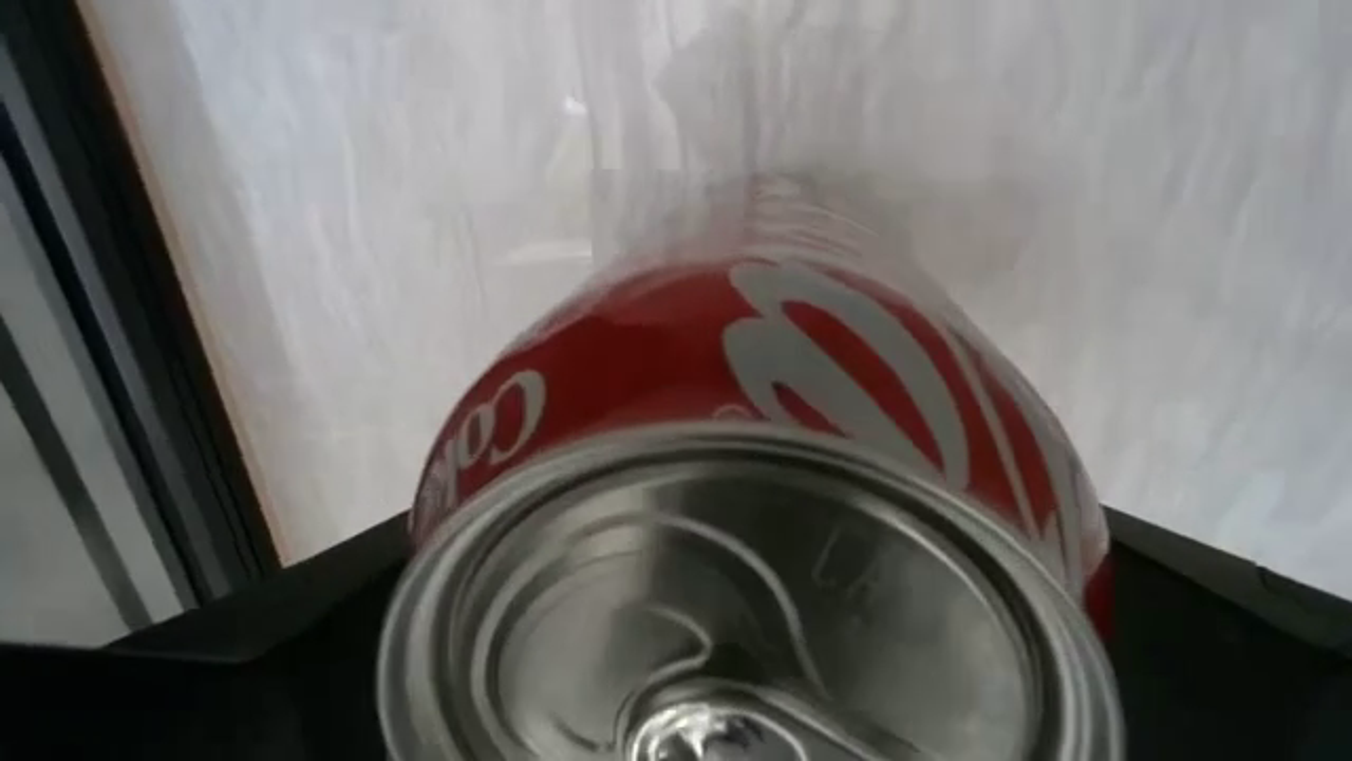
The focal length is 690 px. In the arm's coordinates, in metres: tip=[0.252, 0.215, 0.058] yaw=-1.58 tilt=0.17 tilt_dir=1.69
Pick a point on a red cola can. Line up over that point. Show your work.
Red cola can: at (757, 527)
Spot straight below the gripper: (745, 506)
Gap right in the image ≈ 0.005 m
Gap up in the image ≈ 0.024 m (measured parallel to the ground, though from here the point appears below the landing spot)
Image right, in the arm's axes = (cos(yaw), sin(yaw)) = (cos(-1.58), sin(-1.58)) = (-0.009, -1.000)
Image up, in the arm's axes = (-sin(yaw), cos(yaw)) = (1.000, -0.009)
Move = gap right × image right + gap up × image up = 0.005 × (-0.009, -1.000) + 0.024 × (1.000, -0.009) = (0.024, -0.005) m
Goal = tip + move = (0.252, 0.215) + (0.024, -0.005) = (0.276, 0.210) m
Distance to move = √(0.024² + (-0.005)²) = 0.025 m
Lined up before the move (within 0.02 m)? 0.025 ≥ 0.02, so no
